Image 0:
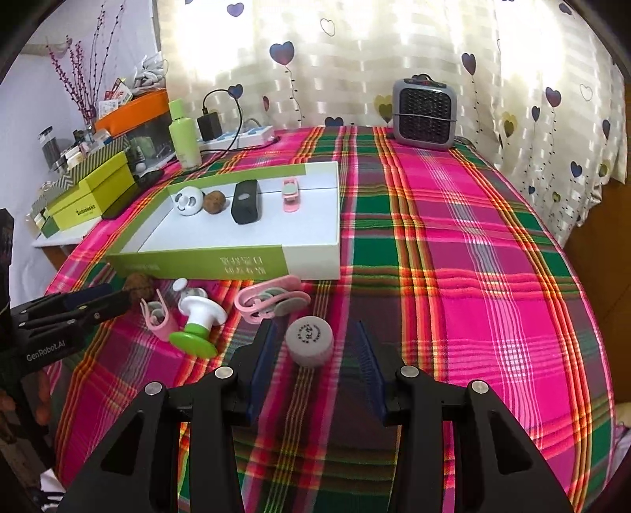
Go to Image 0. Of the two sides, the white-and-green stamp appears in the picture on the left.
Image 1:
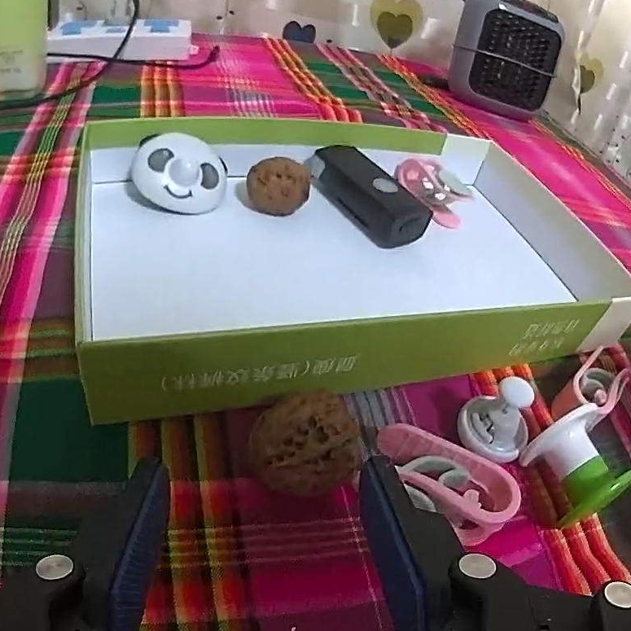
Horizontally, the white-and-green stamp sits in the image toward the right.
